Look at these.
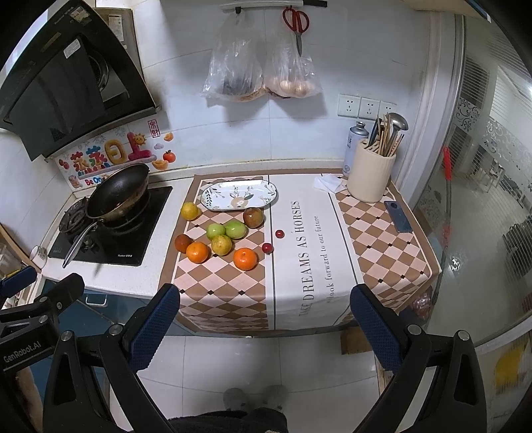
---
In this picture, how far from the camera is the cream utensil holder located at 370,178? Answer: It's about 641 millimetres away.
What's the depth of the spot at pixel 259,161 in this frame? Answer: Approximately 852 millimetres.
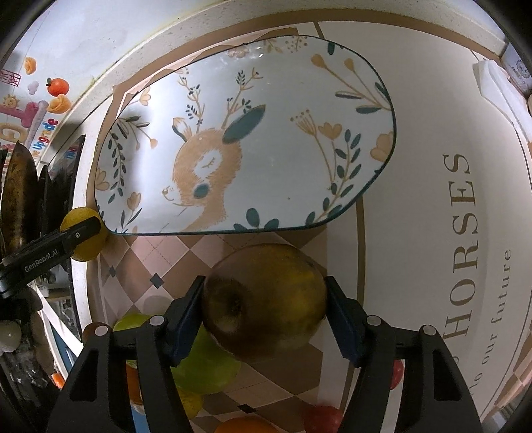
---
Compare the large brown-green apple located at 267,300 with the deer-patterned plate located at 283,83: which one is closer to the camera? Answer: The nearer one is the large brown-green apple.
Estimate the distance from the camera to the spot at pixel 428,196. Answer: Roughly 107 millimetres from the viewpoint.
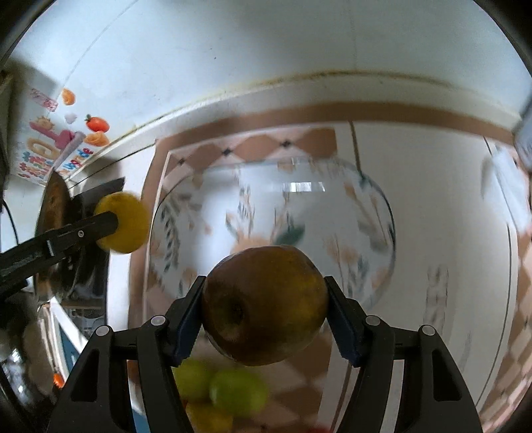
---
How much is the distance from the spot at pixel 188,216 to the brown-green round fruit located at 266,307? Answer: It's about 208 millimetres.
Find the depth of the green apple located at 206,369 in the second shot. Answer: I'd estimate 100 millimetres.
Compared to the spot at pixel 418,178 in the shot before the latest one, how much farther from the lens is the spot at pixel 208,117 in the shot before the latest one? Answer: That's about 43 millimetres.
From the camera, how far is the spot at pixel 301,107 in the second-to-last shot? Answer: Somewhere near 128 millimetres.
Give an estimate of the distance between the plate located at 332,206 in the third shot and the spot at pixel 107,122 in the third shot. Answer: That's roughly 422 millimetres.
